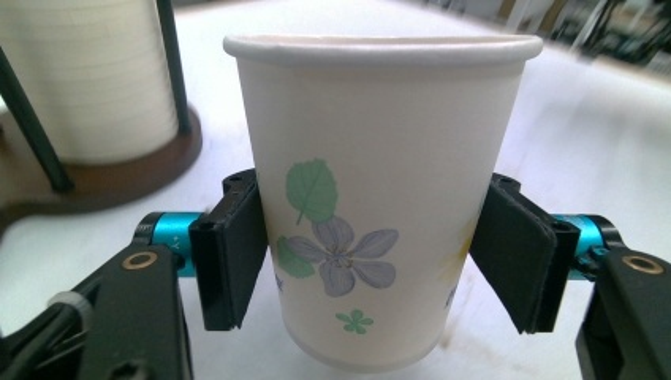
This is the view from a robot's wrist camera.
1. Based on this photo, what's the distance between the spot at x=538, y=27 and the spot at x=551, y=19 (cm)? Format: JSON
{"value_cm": 11.3}
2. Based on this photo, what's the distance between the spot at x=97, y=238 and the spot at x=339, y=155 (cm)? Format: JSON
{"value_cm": 13.7}
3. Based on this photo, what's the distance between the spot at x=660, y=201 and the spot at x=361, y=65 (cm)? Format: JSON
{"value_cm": 27.0}
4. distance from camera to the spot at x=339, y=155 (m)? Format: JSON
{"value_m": 0.064}
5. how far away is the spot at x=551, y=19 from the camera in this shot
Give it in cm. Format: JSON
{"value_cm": 272.3}
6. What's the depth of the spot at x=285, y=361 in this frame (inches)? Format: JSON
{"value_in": 4.8}
